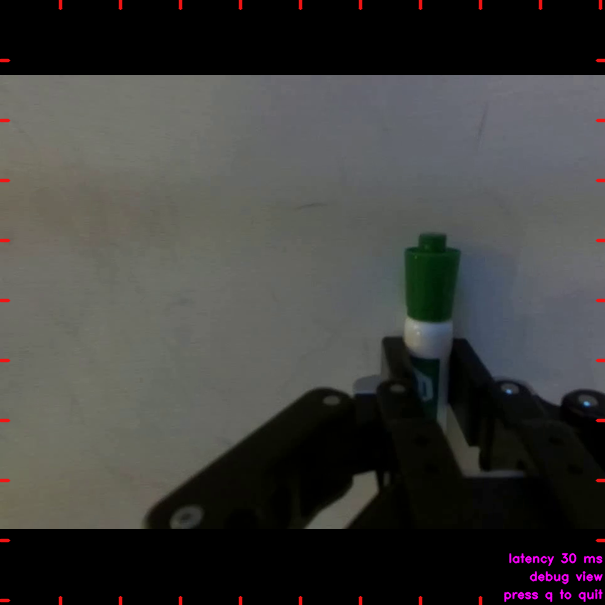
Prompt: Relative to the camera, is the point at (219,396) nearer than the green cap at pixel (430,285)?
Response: no

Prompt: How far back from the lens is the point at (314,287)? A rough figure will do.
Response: 7 inches

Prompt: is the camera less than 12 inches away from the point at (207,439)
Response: yes

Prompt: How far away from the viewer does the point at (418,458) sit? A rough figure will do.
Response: 4 inches

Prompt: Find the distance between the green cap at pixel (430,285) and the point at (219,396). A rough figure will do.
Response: 4 inches

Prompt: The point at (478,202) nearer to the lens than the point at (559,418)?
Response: no

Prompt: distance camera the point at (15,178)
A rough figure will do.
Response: 7 inches

